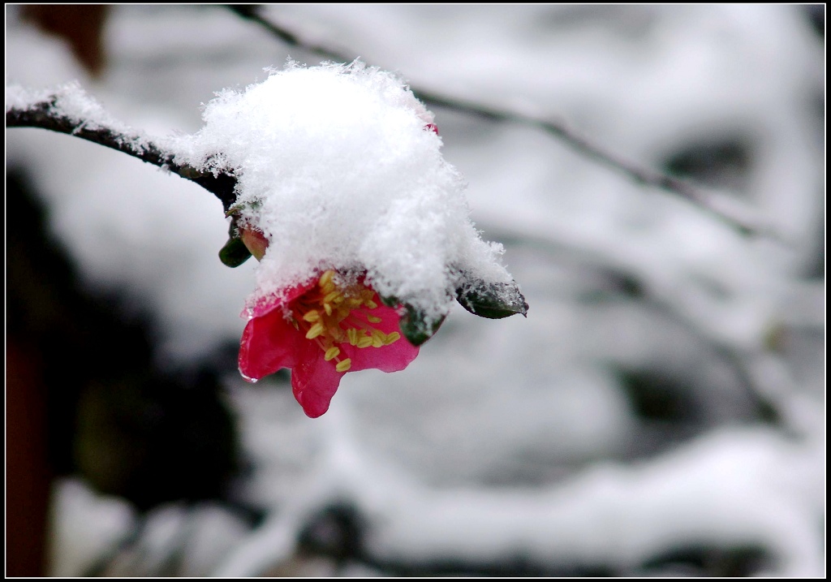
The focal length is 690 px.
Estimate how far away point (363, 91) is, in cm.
14.7
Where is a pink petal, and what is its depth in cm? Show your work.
Location: (384, 352)
Edge pixels: (356, 371), (400, 316)
Apparent size = sqrt((400 - 356)^2 + (371 - 316)^2) = 70 px
True size: about 1.7 cm
Depth = focal length * true size / apparent size = 690 * 1.7 / 70 = 16.8 cm
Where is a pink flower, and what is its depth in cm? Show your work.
Location: (322, 338)
Edge pixels: (239, 350), (397, 327)
Apparent size = sqrt((397 - 239)^2 + (350 - 327)^2) = 160 px
True size: about 3.5 cm
Depth = focal length * true size / apparent size = 690 * 3.5 / 160 = 15.1 cm
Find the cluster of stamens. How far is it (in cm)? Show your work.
Location: (339, 318)
Edge pixels: (300, 297), (387, 345)
Apparent size = sqrt((387 - 300)^2 + (345 - 297)^2) = 99 px
True size: about 2.2 cm
Depth = focal length * true size / apparent size = 690 * 2.2 / 99 = 15.3 cm
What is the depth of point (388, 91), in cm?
14.9
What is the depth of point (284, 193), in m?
0.132
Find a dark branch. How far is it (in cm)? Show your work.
Location: (120, 144)
Edge pixels: (12, 107), (234, 187)
Apparent size = sqrt((234 - 12)^2 + (187 - 107)^2) = 236 px
True size: about 4.6 cm
Depth = focal length * true size / apparent size = 690 * 4.6 / 236 = 13.4 cm
